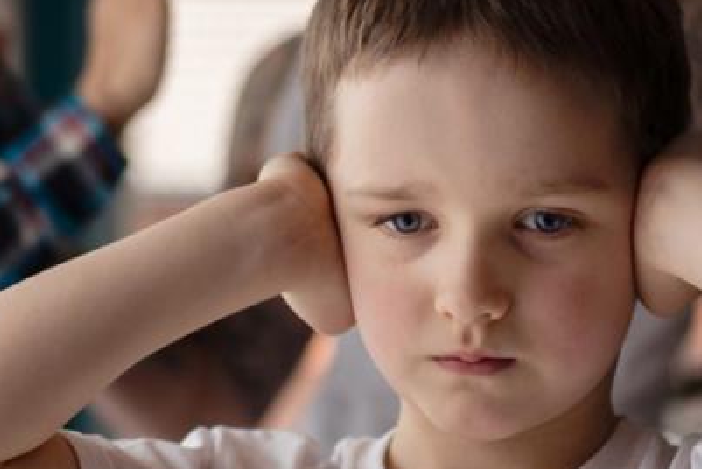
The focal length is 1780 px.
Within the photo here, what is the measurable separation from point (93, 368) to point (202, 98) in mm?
4374

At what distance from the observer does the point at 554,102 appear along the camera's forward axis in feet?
2.27

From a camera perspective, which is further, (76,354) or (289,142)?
(289,142)

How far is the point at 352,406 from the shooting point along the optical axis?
1232 mm

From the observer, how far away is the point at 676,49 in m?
0.75

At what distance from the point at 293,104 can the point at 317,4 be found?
0.58 metres

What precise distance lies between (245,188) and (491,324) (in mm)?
124

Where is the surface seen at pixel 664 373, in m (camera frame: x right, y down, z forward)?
(0.21, 0.09, 1.18)

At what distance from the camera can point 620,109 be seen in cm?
71

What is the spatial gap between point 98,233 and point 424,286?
423 cm

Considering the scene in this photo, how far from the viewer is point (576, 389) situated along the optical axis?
712mm

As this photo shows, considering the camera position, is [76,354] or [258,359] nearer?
[76,354]

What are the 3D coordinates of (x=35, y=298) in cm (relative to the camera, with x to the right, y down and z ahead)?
(-13, 3, 72)

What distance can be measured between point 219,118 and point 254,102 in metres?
3.70

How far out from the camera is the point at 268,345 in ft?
4.48

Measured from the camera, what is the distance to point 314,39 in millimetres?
751

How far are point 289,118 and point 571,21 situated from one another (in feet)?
2.14

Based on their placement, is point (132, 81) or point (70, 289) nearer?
point (70, 289)

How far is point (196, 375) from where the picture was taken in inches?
51.7

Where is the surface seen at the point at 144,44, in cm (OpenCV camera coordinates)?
(-14, -13, 121)

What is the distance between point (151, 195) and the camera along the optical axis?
4.96 m
